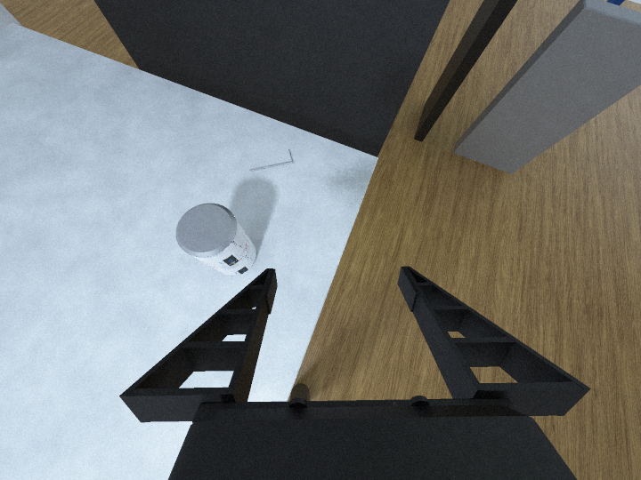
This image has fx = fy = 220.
How far do you reckon the can at (215, 239) is from the hex key at (276, 164)? Measure in millimetres. Just the number. -> 230
point (513, 195) further from lens than the hex key at (276, 164)
(yes/no) -> Yes
Is point (334, 173) or is the can at (215, 239) the farther one from the camera? -> point (334, 173)
Need to know if point (223, 107) is further from the camera than point (328, 244). (yes/no) -> Yes
